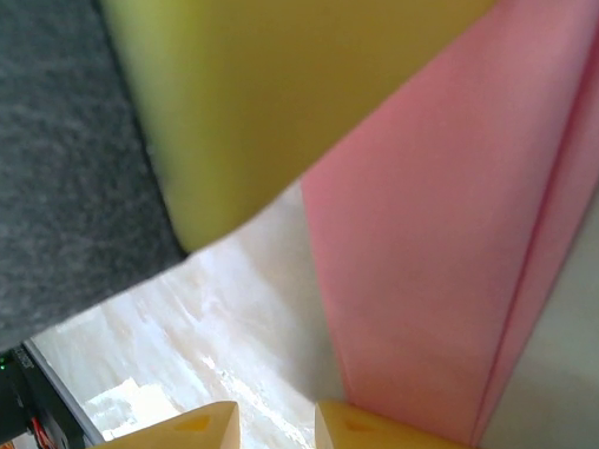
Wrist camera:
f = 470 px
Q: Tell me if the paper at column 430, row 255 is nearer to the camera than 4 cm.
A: no
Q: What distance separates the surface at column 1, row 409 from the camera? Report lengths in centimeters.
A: 32.1 cm
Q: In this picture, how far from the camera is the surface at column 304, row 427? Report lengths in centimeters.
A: 10.0 cm
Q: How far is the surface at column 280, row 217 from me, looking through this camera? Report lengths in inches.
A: 3.4 in
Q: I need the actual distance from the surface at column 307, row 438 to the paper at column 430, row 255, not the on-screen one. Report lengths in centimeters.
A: 5.8 cm
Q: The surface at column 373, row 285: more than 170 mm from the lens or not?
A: no
